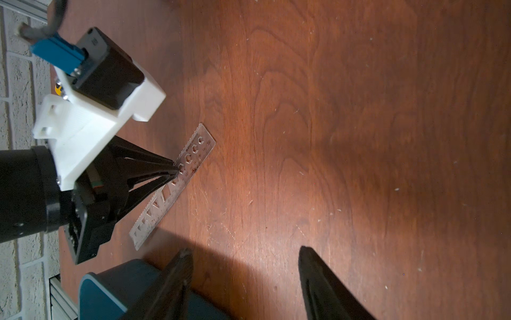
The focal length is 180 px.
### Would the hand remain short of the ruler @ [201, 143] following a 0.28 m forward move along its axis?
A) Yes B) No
B

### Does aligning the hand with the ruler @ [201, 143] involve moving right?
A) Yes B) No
B

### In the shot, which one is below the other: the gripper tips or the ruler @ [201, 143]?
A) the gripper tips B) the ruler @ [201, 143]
A

